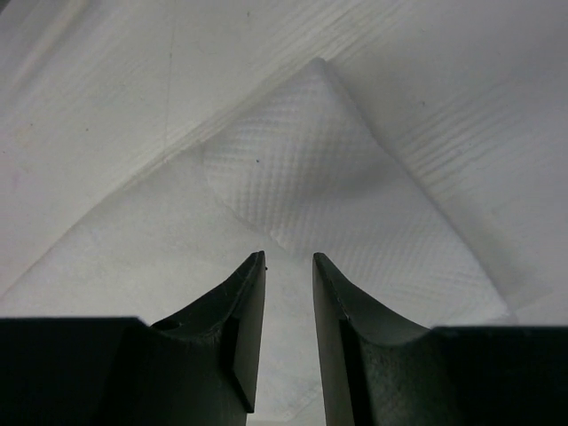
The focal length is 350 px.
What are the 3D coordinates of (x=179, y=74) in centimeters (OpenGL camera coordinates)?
(-6.1, 7.9, -19.0)

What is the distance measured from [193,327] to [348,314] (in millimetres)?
35

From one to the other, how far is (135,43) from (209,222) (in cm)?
10.9

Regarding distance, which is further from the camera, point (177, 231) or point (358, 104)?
point (177, 231)

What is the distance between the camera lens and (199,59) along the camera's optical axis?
7.27 inches

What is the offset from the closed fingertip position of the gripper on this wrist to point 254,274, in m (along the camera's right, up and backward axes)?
(-0.011, 0.000, 0.036)

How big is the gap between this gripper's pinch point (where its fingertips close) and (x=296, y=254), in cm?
7.2

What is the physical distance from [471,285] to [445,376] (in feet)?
0.65

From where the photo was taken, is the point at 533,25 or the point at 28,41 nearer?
the point at 533,25

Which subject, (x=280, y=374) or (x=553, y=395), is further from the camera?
(x=280, y=374)

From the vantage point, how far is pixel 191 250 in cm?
23.6

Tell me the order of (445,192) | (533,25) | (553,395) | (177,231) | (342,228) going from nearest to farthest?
(553,395), (533,25), (445,192), (342,228), (177,231)

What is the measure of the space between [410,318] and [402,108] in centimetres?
13.0

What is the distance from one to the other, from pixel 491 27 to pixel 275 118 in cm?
10.8

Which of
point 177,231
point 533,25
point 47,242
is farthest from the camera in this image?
point 47,242

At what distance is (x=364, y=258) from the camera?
8.37 inches

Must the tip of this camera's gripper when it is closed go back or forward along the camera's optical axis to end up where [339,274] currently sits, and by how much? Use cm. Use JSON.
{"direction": "back", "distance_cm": 3.8}

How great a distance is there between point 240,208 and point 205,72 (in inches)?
3.11

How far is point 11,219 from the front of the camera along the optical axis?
0.853 ft

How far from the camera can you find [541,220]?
0.18 metres

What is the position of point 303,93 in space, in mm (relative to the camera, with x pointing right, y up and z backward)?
(7, 65, -181)

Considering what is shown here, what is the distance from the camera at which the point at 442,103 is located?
0.556 ft

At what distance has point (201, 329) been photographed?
2.76 inches

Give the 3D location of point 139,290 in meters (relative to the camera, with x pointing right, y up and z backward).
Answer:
(-0.114, -0.054, -0.261)

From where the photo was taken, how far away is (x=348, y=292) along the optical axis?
97 mm

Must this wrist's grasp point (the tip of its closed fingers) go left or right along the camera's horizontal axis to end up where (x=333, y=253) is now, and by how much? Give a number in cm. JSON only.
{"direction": "right", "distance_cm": 2.7}

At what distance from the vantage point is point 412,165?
0.605 feet
